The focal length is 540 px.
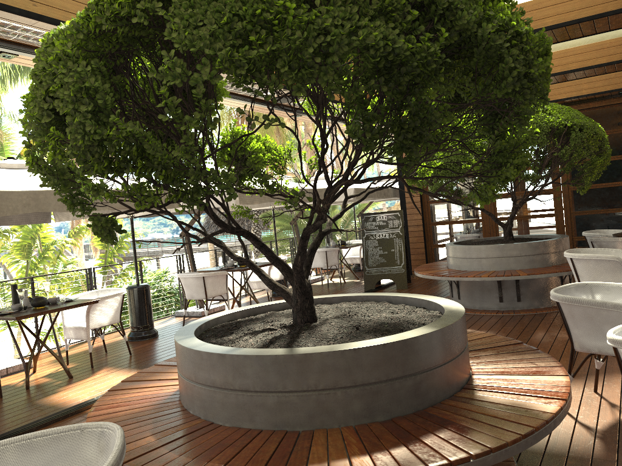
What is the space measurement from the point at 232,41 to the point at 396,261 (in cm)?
818

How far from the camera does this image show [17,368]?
235 inches

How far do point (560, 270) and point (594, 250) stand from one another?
439 mm

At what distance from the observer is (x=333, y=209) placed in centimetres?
1781

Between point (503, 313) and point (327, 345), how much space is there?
4854mm

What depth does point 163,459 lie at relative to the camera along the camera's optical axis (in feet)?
6.97

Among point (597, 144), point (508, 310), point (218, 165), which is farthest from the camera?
point (508, 310)

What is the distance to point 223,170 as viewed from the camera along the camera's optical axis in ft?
5.92

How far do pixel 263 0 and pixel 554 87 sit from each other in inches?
341

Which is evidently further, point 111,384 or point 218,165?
point 111,384

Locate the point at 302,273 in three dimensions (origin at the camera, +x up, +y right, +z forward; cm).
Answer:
(-27, -5, 288)

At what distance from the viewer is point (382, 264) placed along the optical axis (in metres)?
9.64

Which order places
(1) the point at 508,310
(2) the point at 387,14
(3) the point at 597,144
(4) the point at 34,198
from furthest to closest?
(1) the point at 508,310 → (3) the point at 597,144 → (4) the point at 34,198 → (2) the point at 387,14

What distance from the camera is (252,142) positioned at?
4.08m

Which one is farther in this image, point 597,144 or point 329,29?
point 597,144

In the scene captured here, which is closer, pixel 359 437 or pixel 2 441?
pixel 2 441

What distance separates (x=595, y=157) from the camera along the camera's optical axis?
23.5 ft

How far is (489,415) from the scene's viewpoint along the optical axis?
2.26 metres

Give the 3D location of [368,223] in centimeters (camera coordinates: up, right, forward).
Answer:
(-2, 105, 988)

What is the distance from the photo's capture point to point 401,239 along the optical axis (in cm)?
965

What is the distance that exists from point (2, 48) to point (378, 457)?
4054 millimetres

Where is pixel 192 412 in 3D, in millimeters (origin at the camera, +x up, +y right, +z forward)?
(-924, -573, 2613)

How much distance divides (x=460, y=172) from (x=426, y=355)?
435cm
